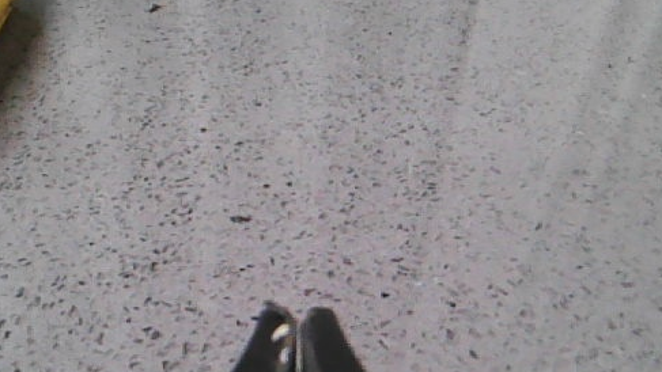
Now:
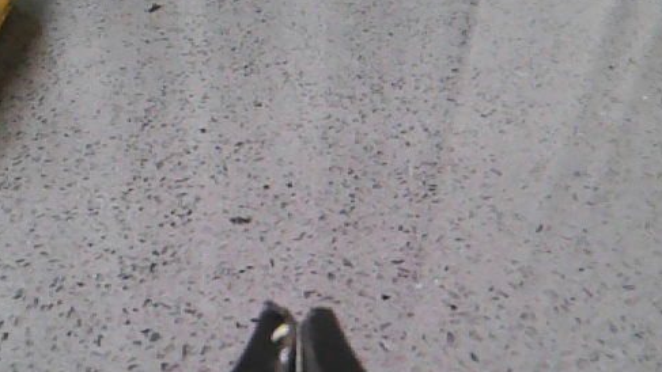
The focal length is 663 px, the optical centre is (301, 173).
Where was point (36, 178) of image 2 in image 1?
[36, 178]
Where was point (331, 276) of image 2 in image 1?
[330, 274]
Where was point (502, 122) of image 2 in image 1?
[501, 121]
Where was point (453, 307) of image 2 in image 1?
[452, 305]
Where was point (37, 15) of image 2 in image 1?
[37, 16]
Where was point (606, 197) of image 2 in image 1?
[605, 195]
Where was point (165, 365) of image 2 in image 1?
[166, 363]
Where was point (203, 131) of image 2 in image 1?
[203, 130]
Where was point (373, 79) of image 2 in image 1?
[372, 78]
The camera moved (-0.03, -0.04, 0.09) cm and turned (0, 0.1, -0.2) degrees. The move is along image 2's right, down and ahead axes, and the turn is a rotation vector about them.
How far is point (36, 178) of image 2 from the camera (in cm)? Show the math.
In image 1: (36, 178)
Lens distortion: small
With the camera's turn undone = (36, 178) rotated by (0, -0.1, 0.2) degrees = (35, 177)
Parallax in x = 35 - 36 = -1 px, too small to triangulate
Depth: about 21.2 cm
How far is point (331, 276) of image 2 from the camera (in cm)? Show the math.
In image 1: (330, 274)
Lens distortion: small
With the camera's turn undone = (330, 274) rotated by (0, -0.1, 0.2) degrees = (328, 274)
Parallax in x = 328 - 331 = -3 px, too small to triangulate
Depth: about 18.4 cm
